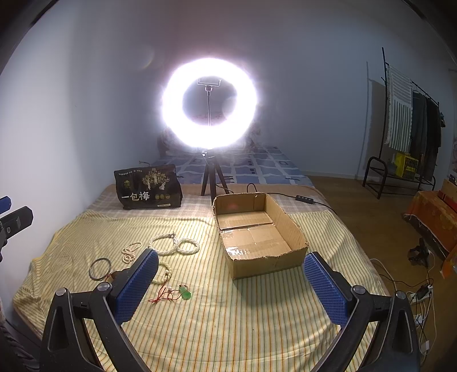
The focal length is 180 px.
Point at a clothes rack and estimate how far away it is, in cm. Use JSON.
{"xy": [376, 190], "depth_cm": 150.1}
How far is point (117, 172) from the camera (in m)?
0.519
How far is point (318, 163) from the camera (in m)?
1.821
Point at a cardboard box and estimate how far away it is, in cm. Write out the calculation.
Pixel: (262, 240)
Edges: (222, 239), (293, 221)
Size in pixels = √((293 − 222)² + (239 − 221)²) = 73 px
True size ≈ 18.4 cm
Distance from the camera = focal length × true size ÷ size in pixels = 180 × 18.4 ÷ 73 = 45.4 cm
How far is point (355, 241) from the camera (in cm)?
40.4
